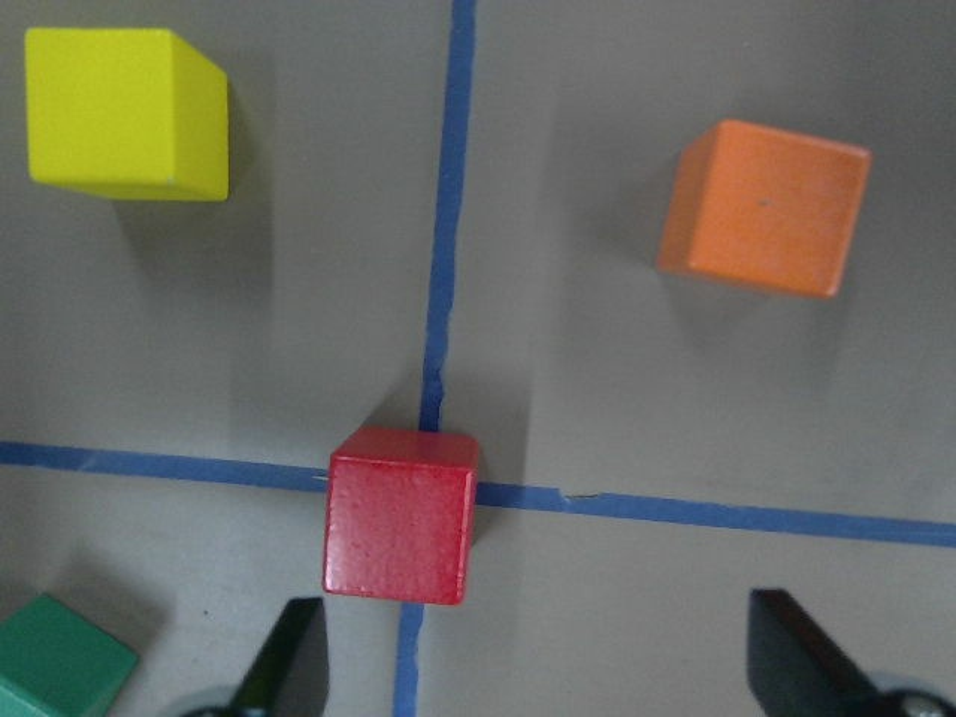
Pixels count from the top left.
### Cropping away the half of the image without the yellow cube located at [127, 112], which half would be kept, left or right?
left

### A card covers exactly one half of the image, left or right. Which half must it be if the yellow cube located at [127, 112] is showing?
right

### If a scanner read this picture from top to bottom, which of the small matte red block located at [399, 504] or the yellow cube located at [127, 112] would get scanned last?
the small matte red block

### Should I advise someone starting from the small matte red block located at [399, 504] to search to the right in the image for the green cube located at [64, 668]?
no

### If a sheet slid horizontally across the camera's lens and covered the small matte red block located at [399, 504] before the green cube located at [64, 668], which side did it come in from, right or left?
right

